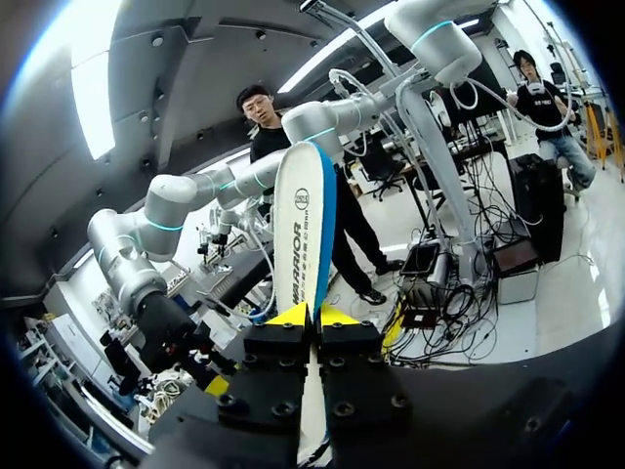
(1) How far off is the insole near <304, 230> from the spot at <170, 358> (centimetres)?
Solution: 26.9 centimetres
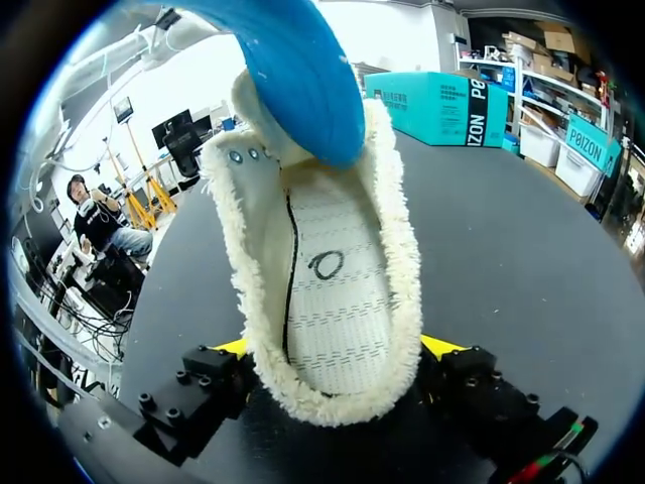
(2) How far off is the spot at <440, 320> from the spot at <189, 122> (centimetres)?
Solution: 292.6 centimetres
